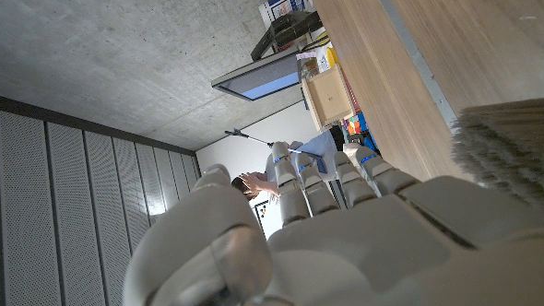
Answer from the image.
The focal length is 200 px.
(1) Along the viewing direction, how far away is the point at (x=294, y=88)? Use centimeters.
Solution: I'd say 214 cm.
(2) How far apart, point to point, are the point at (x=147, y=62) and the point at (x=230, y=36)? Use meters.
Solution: 0.51 m or so.
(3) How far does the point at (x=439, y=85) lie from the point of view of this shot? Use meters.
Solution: Around 0.21 m.
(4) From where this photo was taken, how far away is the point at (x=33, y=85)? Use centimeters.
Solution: Its depth is about 113 cm.
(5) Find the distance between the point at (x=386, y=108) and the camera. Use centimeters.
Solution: Looks like 36 cm.
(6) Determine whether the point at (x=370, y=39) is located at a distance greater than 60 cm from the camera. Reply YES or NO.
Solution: NO
